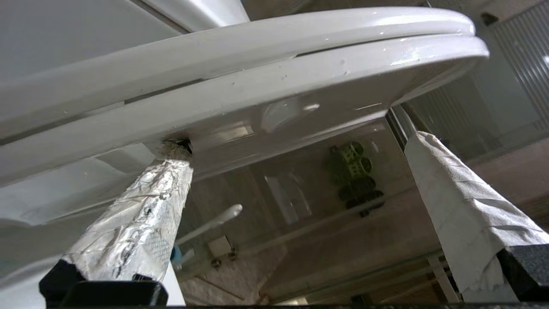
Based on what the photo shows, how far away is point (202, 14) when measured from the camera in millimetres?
263

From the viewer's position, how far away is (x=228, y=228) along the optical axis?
0.822 metres

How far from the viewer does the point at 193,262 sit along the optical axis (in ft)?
2.884
